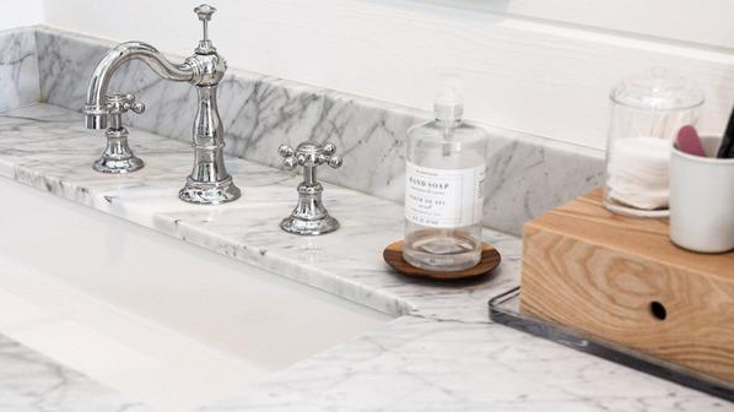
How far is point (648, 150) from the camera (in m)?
1.926
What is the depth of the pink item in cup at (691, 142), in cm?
185.5
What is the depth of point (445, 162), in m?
2.040
